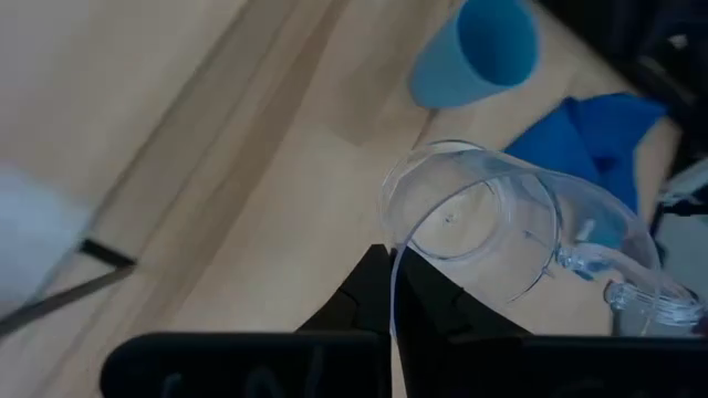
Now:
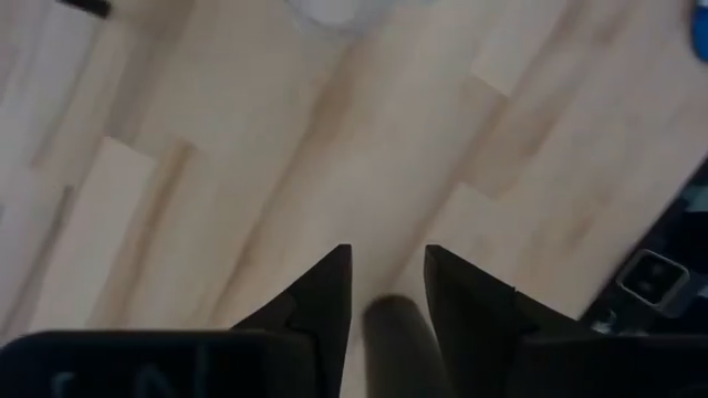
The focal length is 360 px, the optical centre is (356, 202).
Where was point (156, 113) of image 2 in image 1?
hidden
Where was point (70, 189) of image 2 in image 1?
out of view
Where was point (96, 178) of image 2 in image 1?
out of view
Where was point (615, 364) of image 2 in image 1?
on the gripper
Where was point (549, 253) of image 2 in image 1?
out of view
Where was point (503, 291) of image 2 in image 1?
on the gripper
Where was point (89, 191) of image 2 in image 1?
out of view
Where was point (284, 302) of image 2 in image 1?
on the gripper
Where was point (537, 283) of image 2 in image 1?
out of view
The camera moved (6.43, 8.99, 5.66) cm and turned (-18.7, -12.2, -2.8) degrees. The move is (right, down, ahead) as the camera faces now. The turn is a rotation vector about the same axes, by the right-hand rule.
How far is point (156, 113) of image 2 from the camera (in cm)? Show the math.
In image 1: hidden, so can't triangulate
Depth ≈ 27.0 cm
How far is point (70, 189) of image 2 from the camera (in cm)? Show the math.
In image 1: out of view, so can't triangulate
Depth ≈ 27.7 cm
